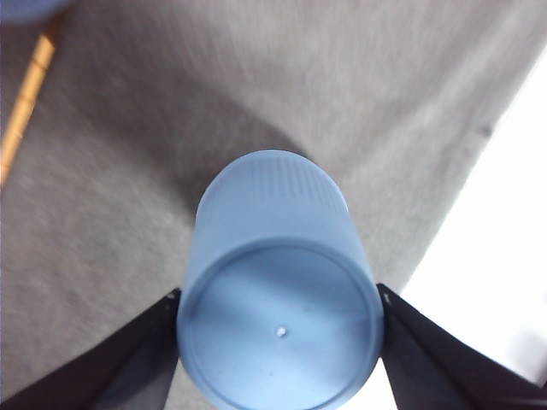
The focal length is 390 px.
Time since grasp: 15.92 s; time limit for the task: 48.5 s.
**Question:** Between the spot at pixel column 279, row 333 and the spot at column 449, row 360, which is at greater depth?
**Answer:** spot at pixel column 279, row 333

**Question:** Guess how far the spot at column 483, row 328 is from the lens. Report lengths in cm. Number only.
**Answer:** 27.1

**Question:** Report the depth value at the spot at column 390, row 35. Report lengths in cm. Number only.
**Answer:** 23.1

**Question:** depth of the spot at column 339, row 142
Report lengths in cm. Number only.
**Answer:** 24.1

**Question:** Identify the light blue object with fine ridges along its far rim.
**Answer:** It looks like a blue plastic cup.

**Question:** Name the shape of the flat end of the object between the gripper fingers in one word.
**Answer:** Circle

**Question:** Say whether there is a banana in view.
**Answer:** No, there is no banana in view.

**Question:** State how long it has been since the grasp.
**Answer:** 15.92 s

